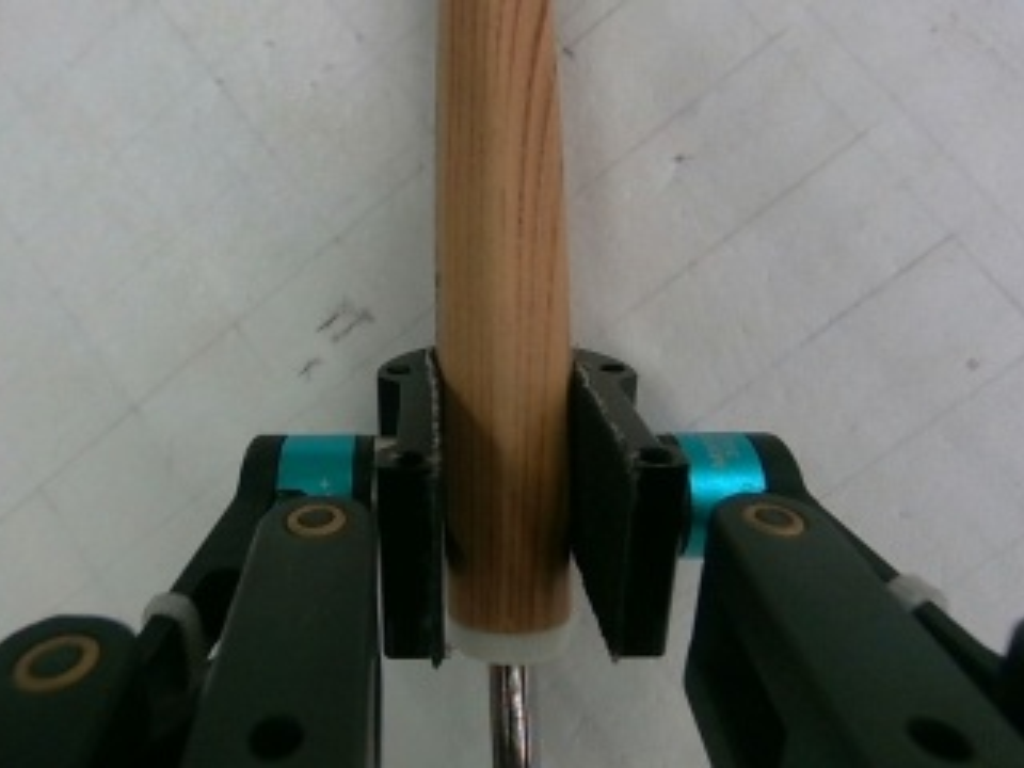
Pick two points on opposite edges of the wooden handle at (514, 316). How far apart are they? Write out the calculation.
Physical size ≈ 1.6 cm
Edges: (440, 316), (568, 316)
Size in the image = 568 - 440 = 128 px
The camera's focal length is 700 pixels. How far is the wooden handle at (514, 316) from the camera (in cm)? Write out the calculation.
Distance = focal length × physical size / size in the image = 700 × 1.6 / 128 = 8.8 cm
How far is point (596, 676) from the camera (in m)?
0.11
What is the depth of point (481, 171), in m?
0.08
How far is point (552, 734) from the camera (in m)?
0.11
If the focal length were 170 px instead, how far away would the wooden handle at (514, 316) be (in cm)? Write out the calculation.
Distance = focal length × physical size / size in the image = 170 × 1.6 / 128 = 2.1 cm
